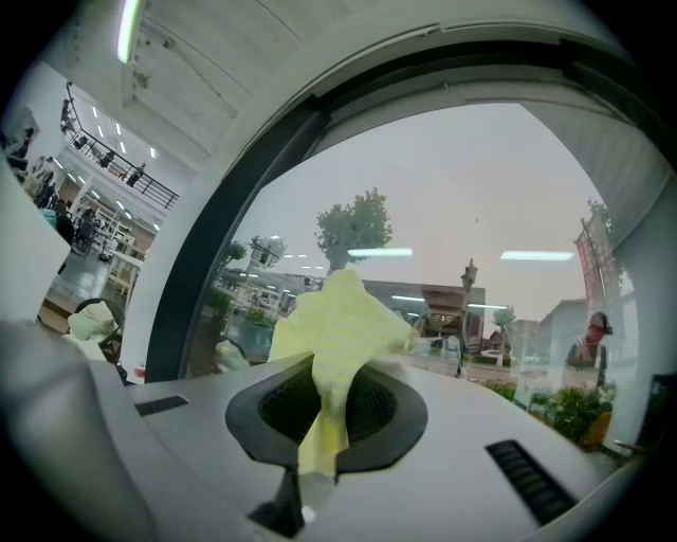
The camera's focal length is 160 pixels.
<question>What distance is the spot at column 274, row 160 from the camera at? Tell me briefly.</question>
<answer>The spot at column 274, row 160 sits 63.5 cm from the camera.</answer>
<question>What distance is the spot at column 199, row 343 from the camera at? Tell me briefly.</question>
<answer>The spot at column 199, row 343 sits 41.5 cm from the camera.</answer>
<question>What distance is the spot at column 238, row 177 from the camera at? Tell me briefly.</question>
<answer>The spot at column 238, row 177 sits 52.4 cm from the camera.</answer>
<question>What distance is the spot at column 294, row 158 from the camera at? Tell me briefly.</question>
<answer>The spot at column 294, row 158 sits 71.7 cm from the camera.</answer>
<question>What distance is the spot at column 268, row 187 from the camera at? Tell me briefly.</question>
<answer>The spot at column 268, row 187 sits 59.7 cm from the camera.</answer>
